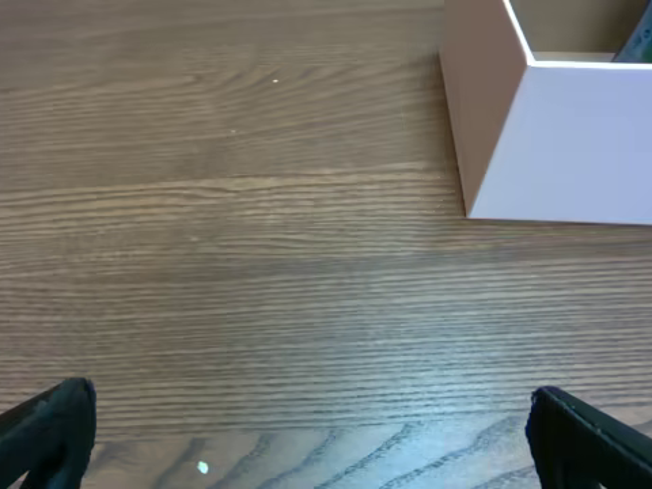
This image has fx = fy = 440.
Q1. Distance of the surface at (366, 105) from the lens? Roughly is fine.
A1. I'd estimate 0.33 m.

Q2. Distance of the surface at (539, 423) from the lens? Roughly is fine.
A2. I'd estimate 0.09 m.

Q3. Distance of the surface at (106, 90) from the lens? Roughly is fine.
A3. I'd estimate 0.35 m.

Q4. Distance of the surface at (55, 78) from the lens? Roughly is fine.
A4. I'd estimate 0.36 m.

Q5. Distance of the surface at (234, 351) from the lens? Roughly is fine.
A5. I'd estimate 0.22 m.

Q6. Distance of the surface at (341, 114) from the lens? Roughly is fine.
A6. I'd estimate 0.33 m.

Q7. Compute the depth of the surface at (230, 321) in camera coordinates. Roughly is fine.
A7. I'd say 0.23 m.

